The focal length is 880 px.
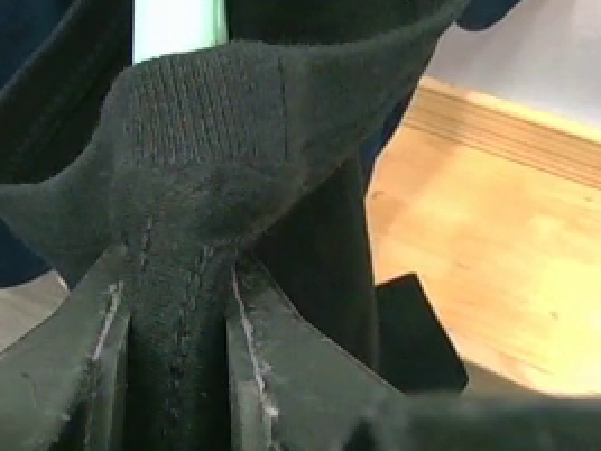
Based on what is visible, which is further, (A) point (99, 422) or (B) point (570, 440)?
(A) point (99, 422)

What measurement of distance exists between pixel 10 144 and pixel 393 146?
611 millimetres

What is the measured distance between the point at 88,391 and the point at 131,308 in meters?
0.029

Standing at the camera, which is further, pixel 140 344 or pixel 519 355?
pixel 519 355

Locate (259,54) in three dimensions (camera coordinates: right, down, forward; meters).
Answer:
(-0.006, -0.024, 0.121)

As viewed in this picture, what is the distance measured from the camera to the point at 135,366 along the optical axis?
0.355 ft

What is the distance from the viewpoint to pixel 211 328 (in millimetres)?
111

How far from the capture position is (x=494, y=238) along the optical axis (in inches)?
26.90

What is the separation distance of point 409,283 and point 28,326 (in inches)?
11.12

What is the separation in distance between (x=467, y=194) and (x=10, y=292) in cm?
36.6

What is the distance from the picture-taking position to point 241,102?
118 mm

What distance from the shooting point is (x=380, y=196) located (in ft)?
2.348

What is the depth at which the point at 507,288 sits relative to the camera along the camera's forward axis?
0.653m

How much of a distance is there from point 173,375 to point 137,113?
3.5cm

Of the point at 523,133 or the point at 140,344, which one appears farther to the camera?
the point at 523,133

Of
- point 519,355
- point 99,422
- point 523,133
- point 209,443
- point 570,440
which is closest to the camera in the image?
point 570,440

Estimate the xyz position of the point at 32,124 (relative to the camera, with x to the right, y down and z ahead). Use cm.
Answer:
(-5.0, -1.9, 16.0)

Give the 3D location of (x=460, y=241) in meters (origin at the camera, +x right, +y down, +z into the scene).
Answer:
(0.118, 0.011, 0.683)

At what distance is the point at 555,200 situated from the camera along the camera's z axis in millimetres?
705

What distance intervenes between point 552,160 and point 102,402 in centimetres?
66.9

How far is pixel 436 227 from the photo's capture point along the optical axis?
69.2 centimetres

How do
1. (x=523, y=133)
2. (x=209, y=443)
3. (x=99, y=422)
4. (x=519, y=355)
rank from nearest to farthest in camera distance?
(x=99, y=422) < (x=209, y=443) < (x=519, y=355) < (x=523, y=133)

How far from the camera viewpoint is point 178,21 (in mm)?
122
